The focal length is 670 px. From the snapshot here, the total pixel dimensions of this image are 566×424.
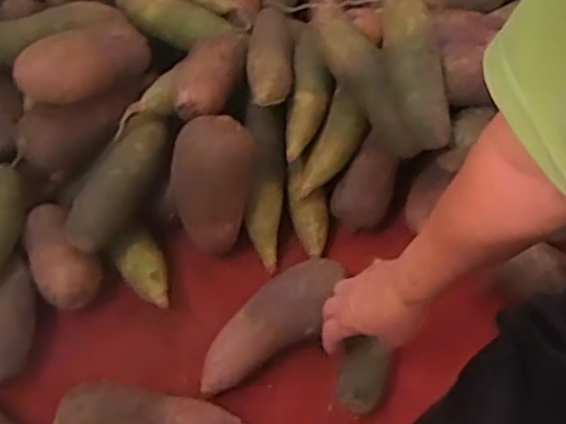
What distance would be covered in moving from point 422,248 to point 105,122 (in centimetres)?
44.7

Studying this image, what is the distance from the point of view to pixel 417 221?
2.516ft

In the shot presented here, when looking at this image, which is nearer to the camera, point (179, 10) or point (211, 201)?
point (211, 201)

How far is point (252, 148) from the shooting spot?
2.398ft

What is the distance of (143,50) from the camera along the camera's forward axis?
2.676 feet

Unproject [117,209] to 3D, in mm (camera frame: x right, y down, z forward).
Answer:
(-178, -3, 729)

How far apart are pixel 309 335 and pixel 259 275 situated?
0.355 ft

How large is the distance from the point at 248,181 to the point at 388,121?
7.07 inches

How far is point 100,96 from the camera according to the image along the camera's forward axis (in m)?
0.799

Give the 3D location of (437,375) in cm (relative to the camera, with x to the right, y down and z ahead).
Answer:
(16.2, 17.2, 69.9)

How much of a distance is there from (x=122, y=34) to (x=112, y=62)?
1.50 inches

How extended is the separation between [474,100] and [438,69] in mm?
78

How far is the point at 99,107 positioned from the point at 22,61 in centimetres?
9.7

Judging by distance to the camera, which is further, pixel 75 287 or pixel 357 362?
pixel 75 287

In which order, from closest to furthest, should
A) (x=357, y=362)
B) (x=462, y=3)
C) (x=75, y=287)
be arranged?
(x=357, y=362)
(x=75, y=287)
(x=462, y=3)

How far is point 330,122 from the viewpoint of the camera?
0.779 metres

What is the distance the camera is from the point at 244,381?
70.3cm

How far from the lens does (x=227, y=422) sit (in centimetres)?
65.6

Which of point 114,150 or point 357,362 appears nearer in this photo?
point 357,362

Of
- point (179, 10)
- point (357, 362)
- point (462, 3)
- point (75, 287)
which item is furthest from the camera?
point (462, 3)

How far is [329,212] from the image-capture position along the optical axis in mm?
789

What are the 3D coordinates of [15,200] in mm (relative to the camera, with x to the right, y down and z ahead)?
(-291, -13, 742)

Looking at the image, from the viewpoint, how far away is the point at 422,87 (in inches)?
27.68
